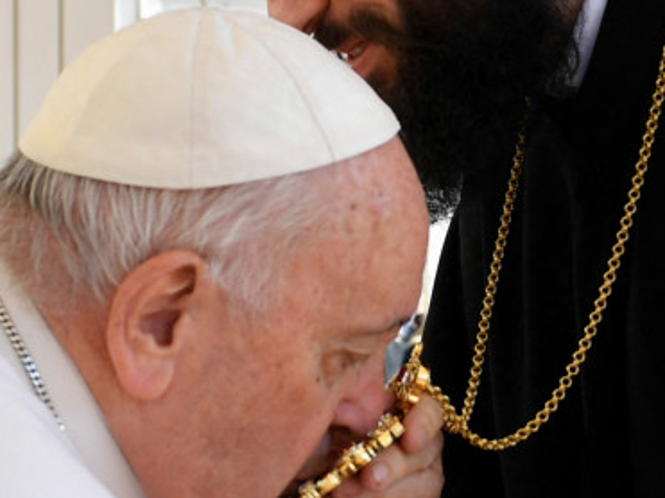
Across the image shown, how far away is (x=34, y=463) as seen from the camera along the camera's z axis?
131 centimetres

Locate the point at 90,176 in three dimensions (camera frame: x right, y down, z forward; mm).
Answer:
(-186, -56, 1456)

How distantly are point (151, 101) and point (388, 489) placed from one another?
0.44 metres

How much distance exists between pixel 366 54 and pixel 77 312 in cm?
58

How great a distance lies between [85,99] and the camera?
151cm

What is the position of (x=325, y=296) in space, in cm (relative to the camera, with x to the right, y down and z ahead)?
(-1, 4, 145)

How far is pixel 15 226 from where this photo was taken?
59.4 inches

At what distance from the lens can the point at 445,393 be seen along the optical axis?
218 centimetres

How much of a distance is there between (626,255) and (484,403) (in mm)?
330

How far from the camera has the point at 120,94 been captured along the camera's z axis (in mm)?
1493

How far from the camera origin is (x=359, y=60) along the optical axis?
76.0 inches

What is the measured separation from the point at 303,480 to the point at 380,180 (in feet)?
0.99

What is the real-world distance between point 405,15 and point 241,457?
1.88ft

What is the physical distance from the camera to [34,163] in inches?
60.1

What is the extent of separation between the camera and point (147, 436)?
4.85 ft

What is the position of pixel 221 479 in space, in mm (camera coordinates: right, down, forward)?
(-89, 186, 1524)

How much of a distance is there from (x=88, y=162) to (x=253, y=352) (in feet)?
0.64

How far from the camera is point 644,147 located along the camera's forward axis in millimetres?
1838
